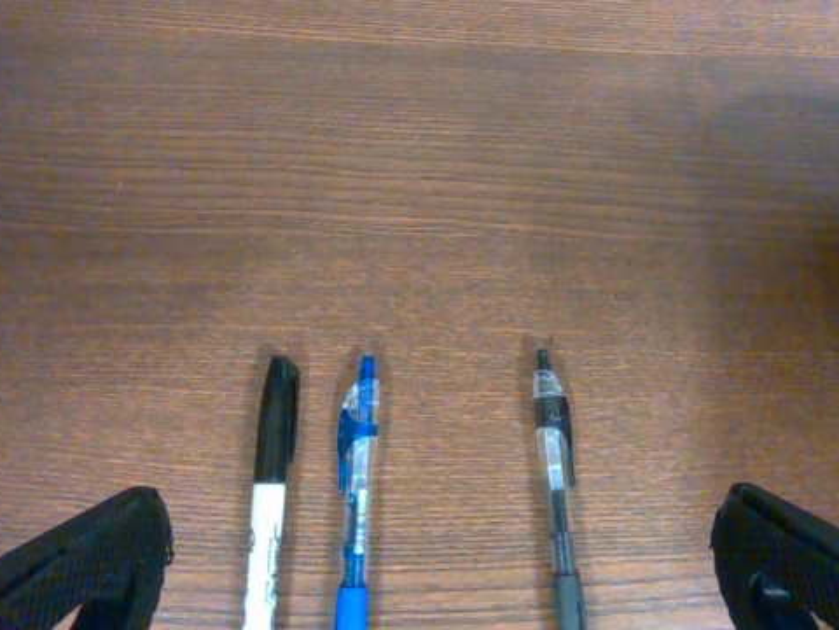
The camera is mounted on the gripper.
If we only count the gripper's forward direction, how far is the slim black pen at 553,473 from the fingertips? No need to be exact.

Approx. 11 centimeters.

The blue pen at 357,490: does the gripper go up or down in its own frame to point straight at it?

Down.

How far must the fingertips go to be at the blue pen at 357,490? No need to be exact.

Approx. 14 centimeters.

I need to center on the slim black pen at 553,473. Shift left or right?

Right.

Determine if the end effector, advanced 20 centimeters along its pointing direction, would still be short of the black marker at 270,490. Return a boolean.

False

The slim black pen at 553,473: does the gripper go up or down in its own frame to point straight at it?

Down.

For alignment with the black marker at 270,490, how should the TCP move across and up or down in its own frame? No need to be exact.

7 centimeters left, 8 centimeters down.

